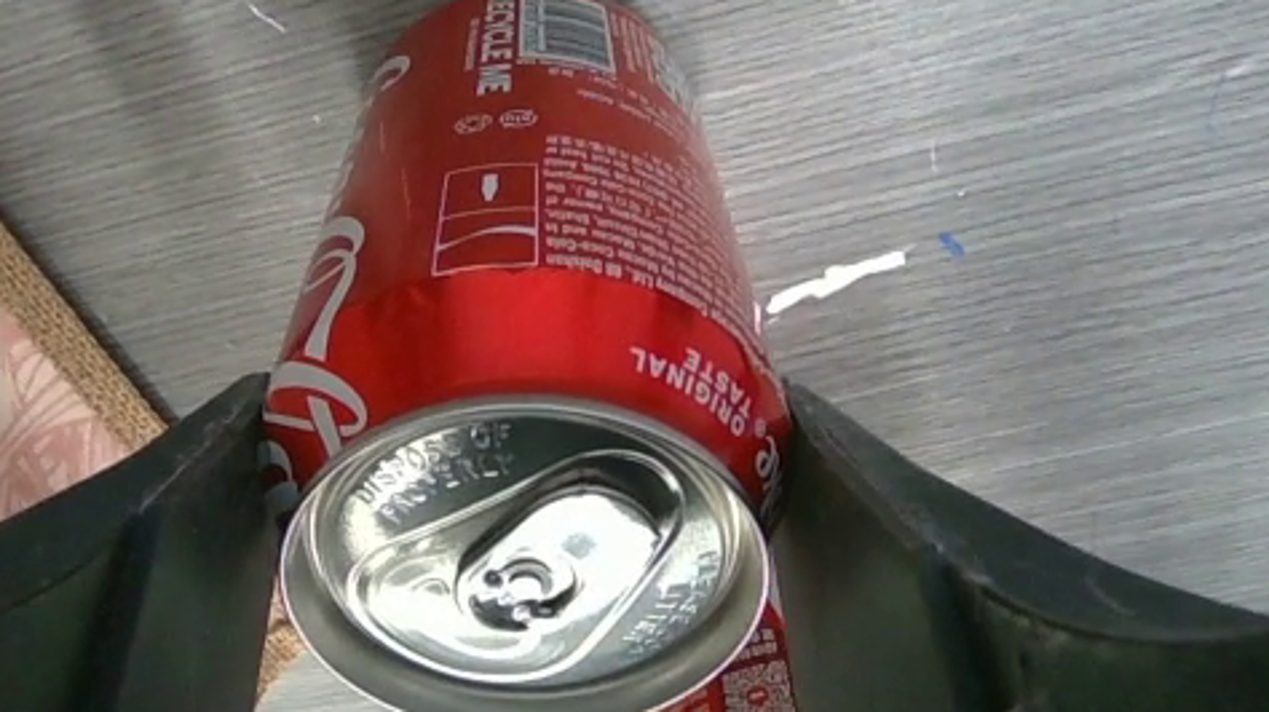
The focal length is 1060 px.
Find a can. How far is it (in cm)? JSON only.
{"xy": [531, 413], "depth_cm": 10.8}
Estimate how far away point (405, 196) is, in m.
0.14
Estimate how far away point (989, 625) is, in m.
0.07
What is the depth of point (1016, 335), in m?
0.24
